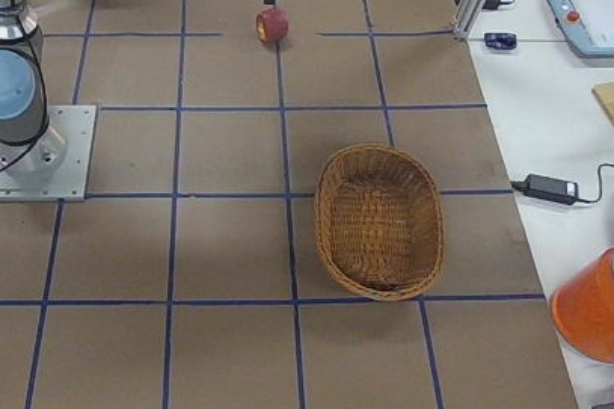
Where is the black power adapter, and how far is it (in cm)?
(533, 184), 126.4 cm
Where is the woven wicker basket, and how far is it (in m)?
(380, 222), 1.124 m
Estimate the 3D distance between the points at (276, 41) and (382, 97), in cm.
30.2
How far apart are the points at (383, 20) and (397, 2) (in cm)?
8.1
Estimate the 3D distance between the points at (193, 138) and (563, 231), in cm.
84.0
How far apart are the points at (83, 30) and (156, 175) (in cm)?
50.4
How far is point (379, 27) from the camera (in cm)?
143.6
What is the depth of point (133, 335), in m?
1.031
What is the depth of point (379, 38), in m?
1.408
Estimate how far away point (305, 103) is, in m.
1.304
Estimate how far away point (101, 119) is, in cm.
128.3
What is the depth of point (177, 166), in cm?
121.8
